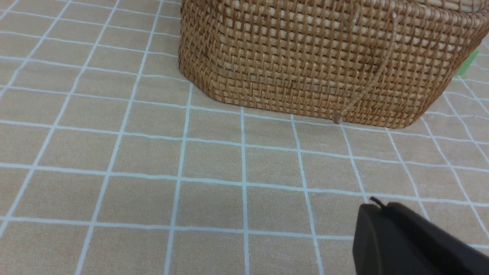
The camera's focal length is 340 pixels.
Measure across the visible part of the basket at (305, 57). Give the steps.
Real size ≈ 25.7 cm
Edge pixels: (178, 64), (462, 64)
Size in pixels = 462 - 178 = 284 px
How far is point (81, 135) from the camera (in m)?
0.274
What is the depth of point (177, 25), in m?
0.426
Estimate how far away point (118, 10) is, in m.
0.422
